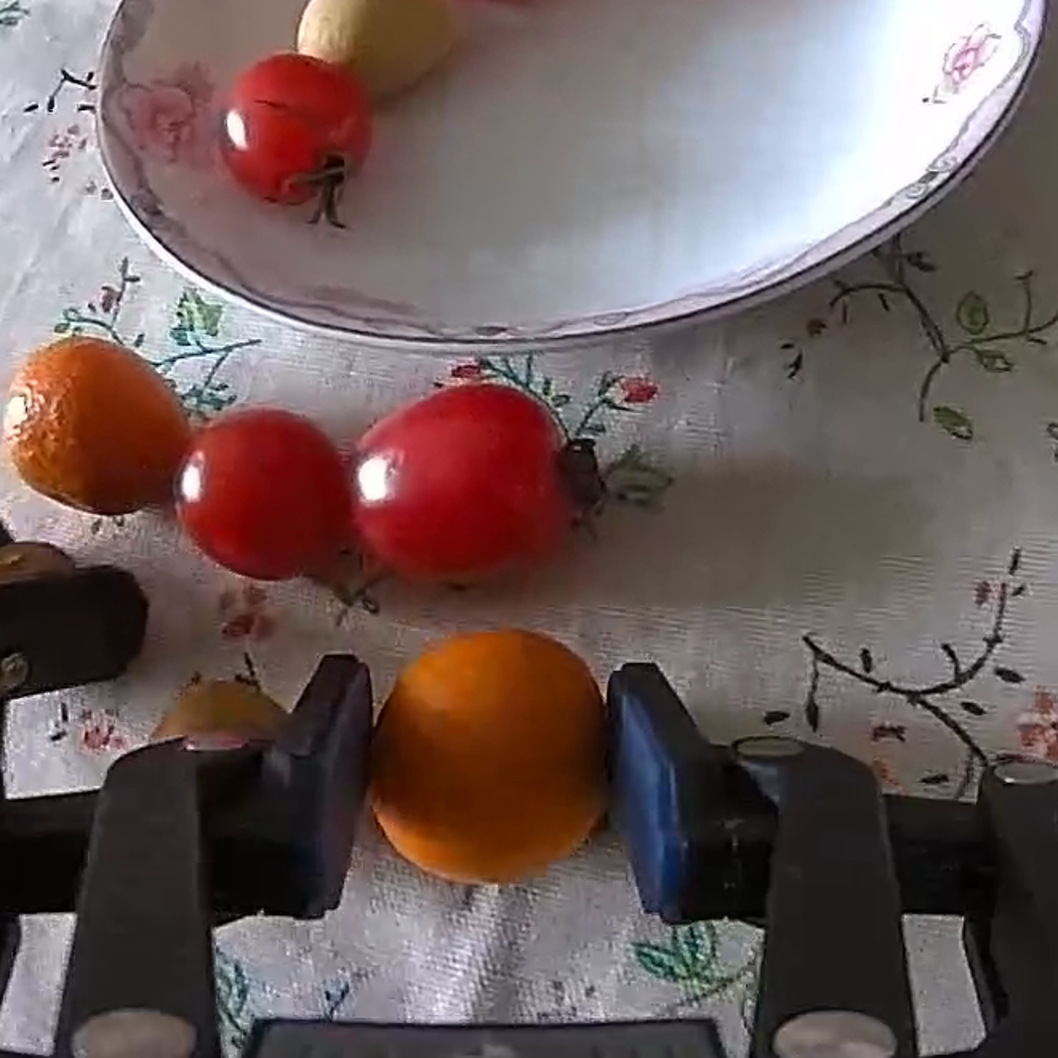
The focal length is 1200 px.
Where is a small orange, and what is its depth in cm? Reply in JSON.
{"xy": [493, 727], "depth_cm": 13.1}
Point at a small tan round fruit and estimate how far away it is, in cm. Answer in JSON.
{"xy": [378, 20], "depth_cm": 22.4}
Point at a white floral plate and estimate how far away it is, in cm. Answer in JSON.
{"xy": [645, 141], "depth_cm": 22.0}
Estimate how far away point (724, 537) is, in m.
0.19
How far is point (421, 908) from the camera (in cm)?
16.7
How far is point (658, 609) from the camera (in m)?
0.18
